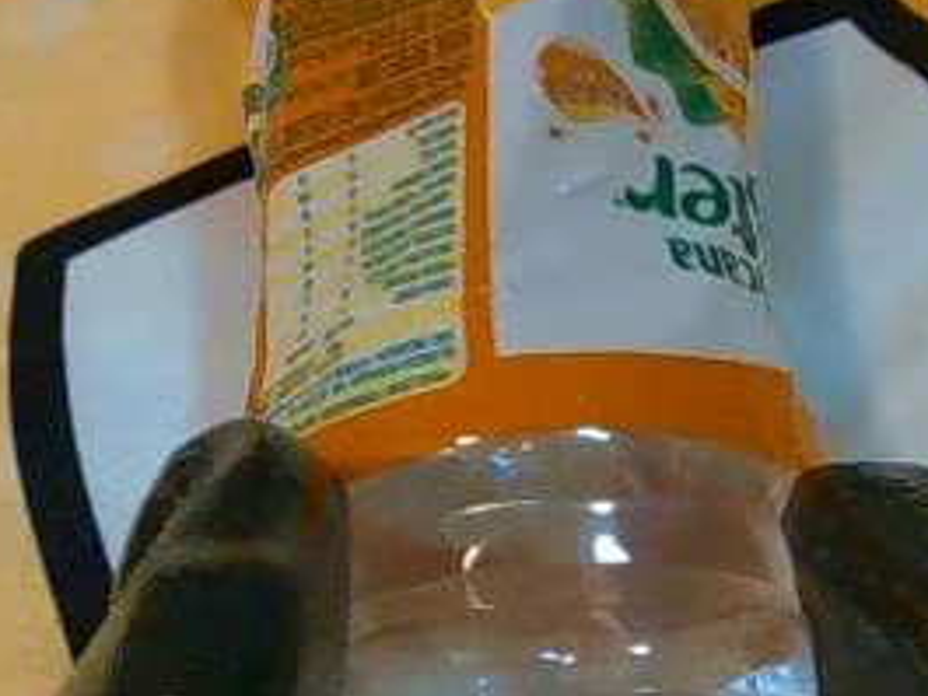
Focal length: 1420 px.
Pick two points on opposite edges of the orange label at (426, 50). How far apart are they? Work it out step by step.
Physical size ≈ 5.0 cm
Endpoints: (248, 61), (748, 33)
Size in pixels = √((748 − 248)² + (61 − 33)²) = 501 px
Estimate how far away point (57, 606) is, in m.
0.129
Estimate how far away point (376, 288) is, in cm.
12.1
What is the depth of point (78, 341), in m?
0.145
